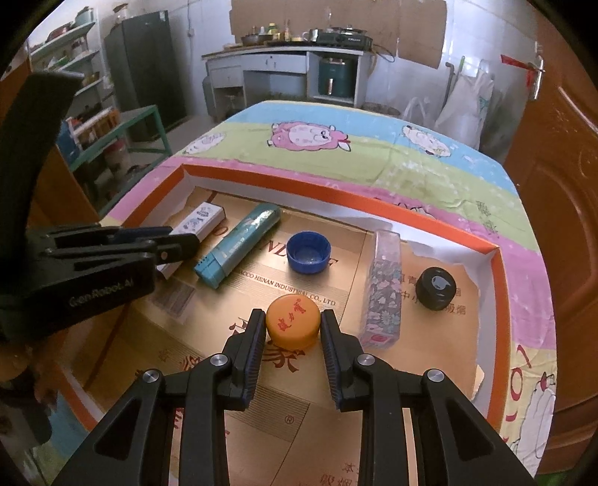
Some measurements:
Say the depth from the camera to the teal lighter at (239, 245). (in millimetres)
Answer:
That's 158 mm.
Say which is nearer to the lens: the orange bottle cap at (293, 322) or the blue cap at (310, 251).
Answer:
That's the orange bottle cap.
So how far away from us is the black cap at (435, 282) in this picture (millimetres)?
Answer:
The camera is 134 mm from the black cap at (435, 282).
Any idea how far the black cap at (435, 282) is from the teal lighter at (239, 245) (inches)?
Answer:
That's roughly 5.4 in.
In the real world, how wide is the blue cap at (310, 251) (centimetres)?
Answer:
Around 3.0 cm, I'd say.
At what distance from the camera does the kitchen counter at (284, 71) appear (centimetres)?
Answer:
Approximately 115.0 cm.
